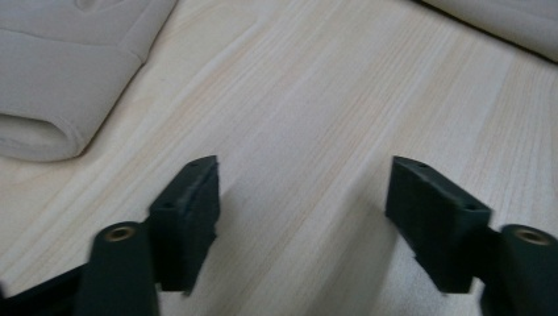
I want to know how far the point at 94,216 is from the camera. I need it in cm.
10.8 cm

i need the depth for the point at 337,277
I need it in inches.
3.9 in

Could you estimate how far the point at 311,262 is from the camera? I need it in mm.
102 mm

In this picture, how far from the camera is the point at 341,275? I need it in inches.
3.9 in

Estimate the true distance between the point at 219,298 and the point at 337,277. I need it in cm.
4.1 cm

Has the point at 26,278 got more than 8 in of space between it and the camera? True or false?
False

